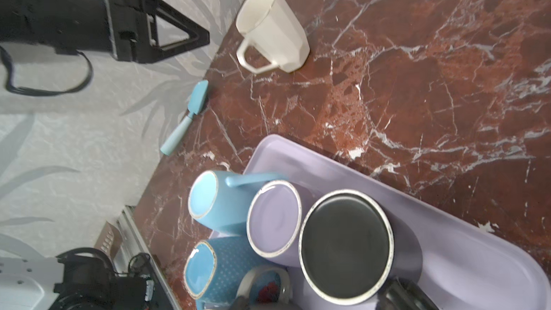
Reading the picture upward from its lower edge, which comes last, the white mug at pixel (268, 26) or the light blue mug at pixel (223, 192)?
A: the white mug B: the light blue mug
A
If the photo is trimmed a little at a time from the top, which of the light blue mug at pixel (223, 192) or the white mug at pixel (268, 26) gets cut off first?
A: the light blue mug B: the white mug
B
